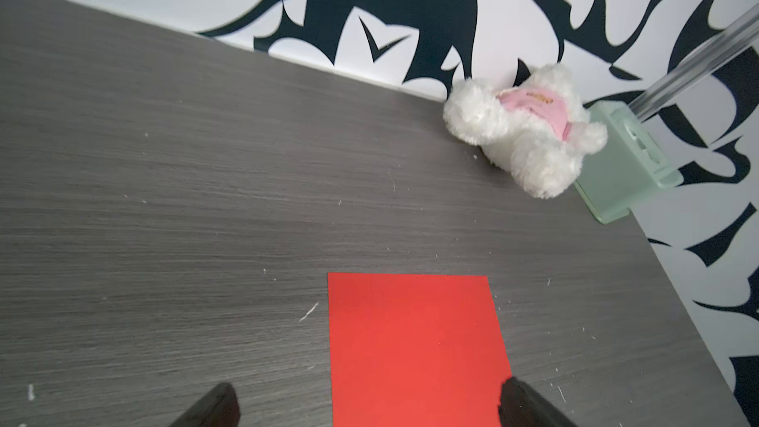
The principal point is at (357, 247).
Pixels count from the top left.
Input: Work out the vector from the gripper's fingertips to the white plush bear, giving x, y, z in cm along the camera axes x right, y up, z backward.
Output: (22.5, 18.4, -27.8)
